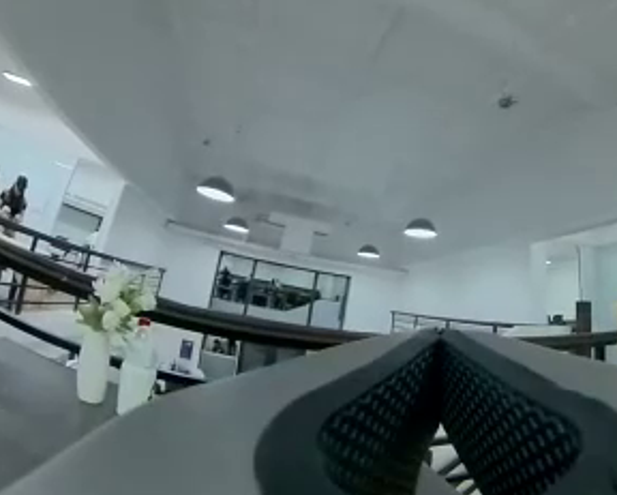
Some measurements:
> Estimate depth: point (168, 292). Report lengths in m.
approx. 7.18 m
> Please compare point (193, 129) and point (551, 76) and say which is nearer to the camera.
point (551, 76)
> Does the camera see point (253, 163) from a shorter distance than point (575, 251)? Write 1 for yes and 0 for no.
0
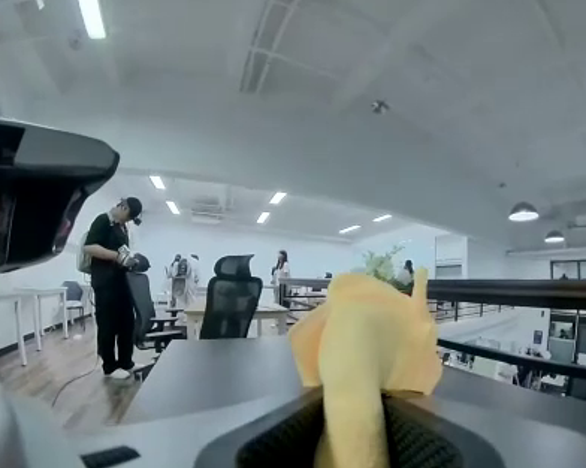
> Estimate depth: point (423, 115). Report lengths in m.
approx. 2.89 m
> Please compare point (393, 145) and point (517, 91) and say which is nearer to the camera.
point (517, 91)
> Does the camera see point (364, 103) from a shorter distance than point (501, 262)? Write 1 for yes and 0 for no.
1
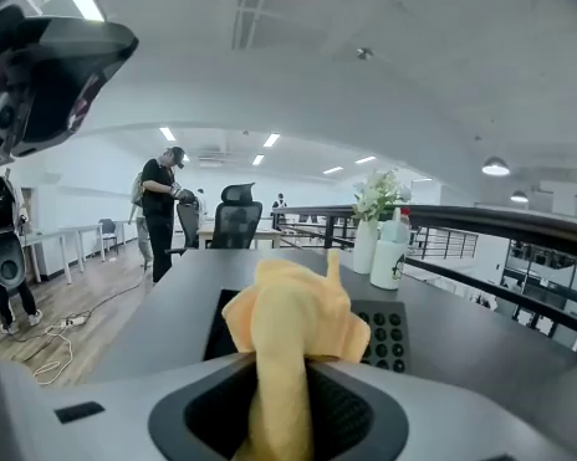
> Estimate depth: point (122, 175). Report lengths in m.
approx. 4.45 m
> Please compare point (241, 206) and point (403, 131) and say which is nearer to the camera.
point (241, 206)
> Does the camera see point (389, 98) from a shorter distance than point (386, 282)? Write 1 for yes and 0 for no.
0
